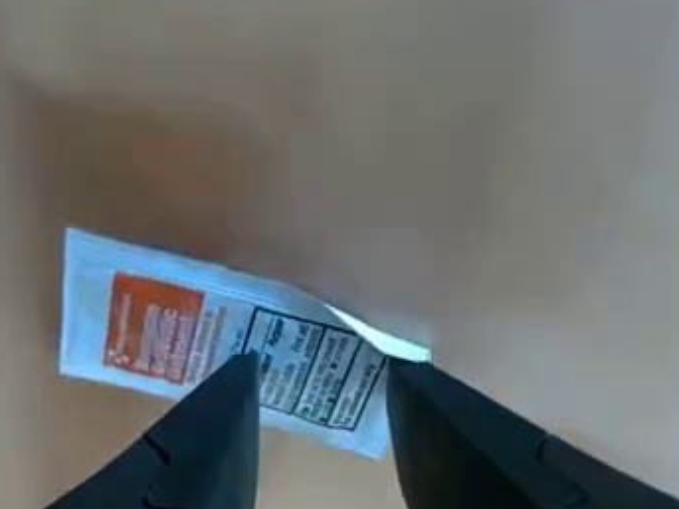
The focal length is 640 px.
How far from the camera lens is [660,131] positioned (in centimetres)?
9.0

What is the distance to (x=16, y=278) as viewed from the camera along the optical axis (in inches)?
4.17

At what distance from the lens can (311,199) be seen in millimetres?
97

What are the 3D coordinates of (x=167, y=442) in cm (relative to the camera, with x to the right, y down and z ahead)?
(-2.0, 2.1, 7.0)

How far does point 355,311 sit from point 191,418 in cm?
3.7

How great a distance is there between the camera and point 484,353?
10.8 cm

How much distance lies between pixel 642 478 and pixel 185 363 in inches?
3.30

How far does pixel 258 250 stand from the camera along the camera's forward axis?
10.1cm

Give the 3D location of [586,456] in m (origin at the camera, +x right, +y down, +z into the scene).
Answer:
(0.026, 0.022, 0.072)

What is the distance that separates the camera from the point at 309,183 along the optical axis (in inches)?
3.77

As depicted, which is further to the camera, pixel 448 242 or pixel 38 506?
pixel 38 506

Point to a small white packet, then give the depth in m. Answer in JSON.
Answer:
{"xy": [218, 339], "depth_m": 0.108}

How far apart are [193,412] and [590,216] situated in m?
0.062

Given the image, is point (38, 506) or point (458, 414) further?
point (38, 506)

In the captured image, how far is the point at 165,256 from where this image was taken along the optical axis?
10.2cm

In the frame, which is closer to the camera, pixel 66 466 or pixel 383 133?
pixel 383 133

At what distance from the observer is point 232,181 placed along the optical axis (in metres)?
0.096

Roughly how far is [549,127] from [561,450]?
0.141ft
